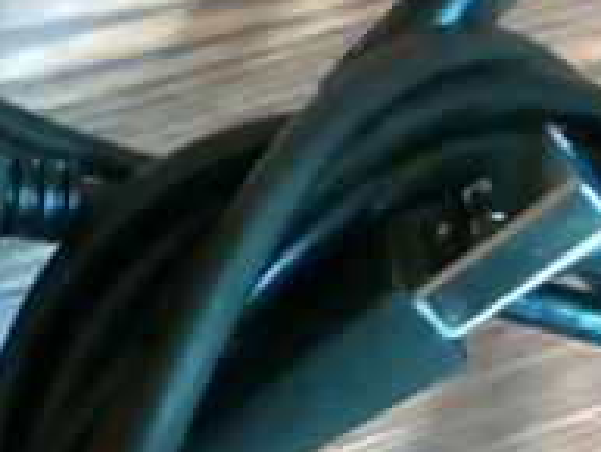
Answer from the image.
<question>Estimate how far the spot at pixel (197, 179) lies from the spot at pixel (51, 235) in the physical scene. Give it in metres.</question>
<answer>0.019</answer>
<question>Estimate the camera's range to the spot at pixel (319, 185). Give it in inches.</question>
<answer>3.5</answer>
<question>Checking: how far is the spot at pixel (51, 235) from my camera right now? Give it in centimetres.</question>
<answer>10.3</answer>
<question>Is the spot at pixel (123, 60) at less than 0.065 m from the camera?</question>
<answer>No</answer>
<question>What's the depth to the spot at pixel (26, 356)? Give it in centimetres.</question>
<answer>9.1</answer>
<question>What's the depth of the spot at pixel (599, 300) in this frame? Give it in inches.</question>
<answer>4.0</answer>
